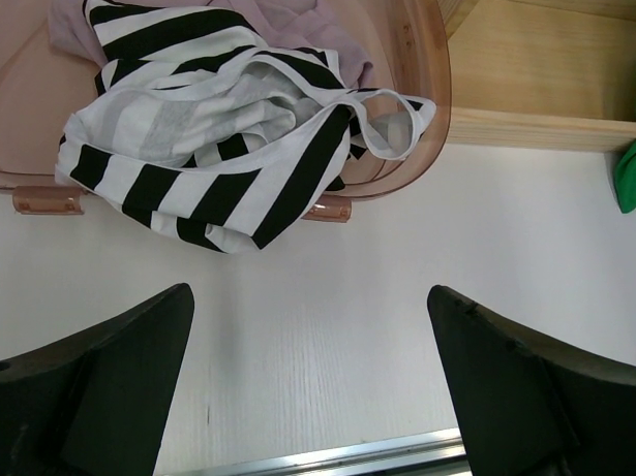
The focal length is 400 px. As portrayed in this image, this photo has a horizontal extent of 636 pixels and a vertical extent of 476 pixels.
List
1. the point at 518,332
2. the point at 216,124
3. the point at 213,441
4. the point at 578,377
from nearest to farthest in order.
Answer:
the point at 578,377 → the point at 518,332 → the point at 216,124 → the point at 213,441

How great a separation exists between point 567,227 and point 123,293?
0.496 metres

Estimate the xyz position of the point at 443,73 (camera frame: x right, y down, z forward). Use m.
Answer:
(0.112, -0.147, 0.360)

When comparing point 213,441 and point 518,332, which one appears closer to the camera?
point 518,332

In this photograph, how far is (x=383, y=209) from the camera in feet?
1.411

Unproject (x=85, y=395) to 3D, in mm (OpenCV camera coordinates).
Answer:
(-46, 31, 78)

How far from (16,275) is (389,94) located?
0.341 metres

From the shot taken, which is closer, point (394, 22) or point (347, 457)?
point (347, 457)

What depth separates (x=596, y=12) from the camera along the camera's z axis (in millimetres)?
589

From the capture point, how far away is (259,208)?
25.9 cm

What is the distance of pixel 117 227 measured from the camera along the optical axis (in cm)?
36.0

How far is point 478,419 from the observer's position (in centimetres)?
10.6

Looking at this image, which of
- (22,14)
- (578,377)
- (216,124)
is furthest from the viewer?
(22,14)

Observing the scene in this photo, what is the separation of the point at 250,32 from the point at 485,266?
0.335 meters

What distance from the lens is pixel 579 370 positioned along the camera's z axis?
2.83 inches

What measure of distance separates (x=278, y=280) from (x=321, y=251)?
5.2 cm

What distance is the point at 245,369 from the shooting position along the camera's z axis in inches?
14.05

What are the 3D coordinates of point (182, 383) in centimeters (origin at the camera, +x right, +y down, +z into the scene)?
(-11.6, 12.5, 34.2)

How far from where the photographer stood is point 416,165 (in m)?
0.336

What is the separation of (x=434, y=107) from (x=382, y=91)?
0.191ft

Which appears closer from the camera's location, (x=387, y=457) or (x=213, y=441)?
(x=213, y=441)

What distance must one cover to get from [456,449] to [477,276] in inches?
6.96

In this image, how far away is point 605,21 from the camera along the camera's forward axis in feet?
1.948
